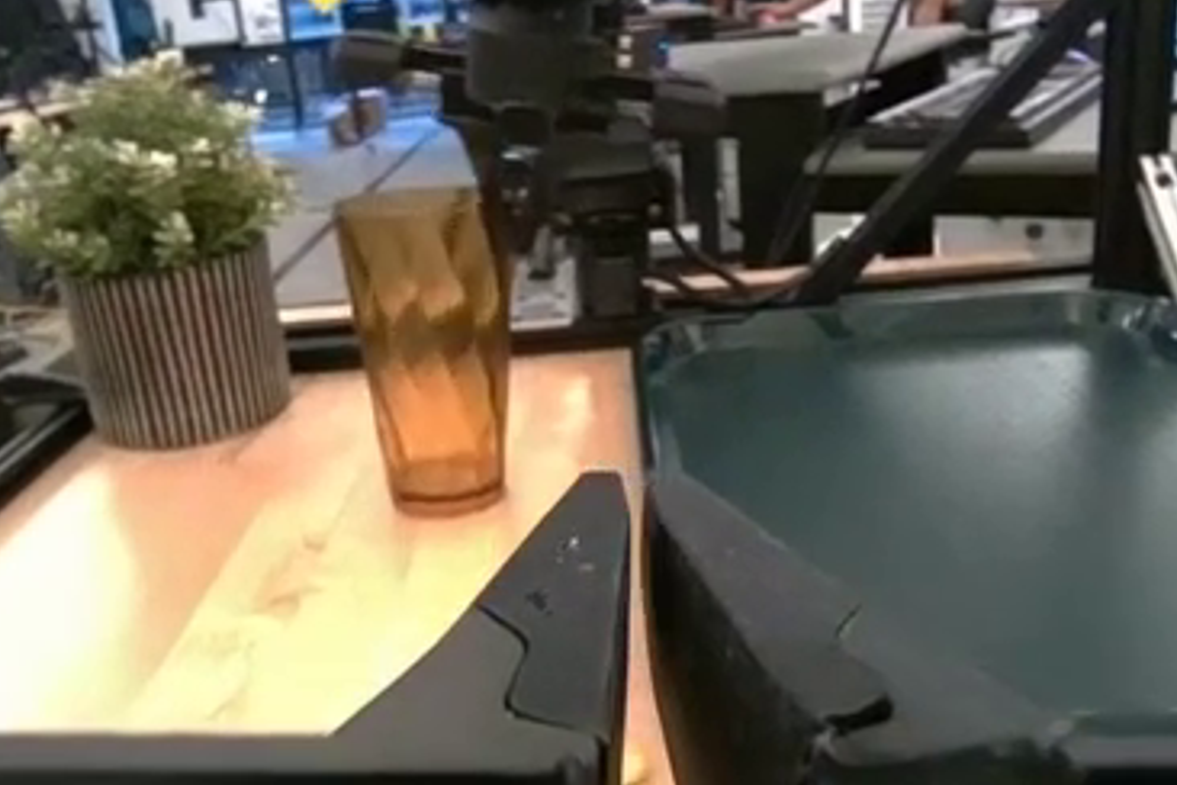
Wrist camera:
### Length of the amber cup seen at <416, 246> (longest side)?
6.4 in.

